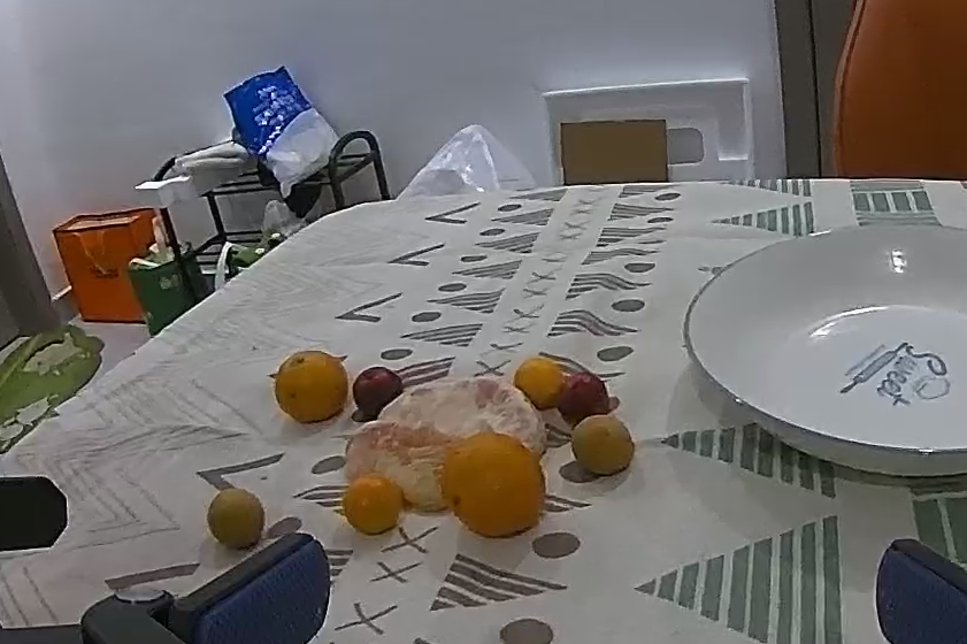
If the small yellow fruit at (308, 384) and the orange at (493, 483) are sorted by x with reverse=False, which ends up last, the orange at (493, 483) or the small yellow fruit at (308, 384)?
the orange
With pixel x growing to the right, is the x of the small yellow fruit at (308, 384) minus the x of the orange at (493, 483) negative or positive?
negative
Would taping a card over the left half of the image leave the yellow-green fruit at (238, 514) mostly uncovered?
no
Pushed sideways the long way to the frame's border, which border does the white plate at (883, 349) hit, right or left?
left
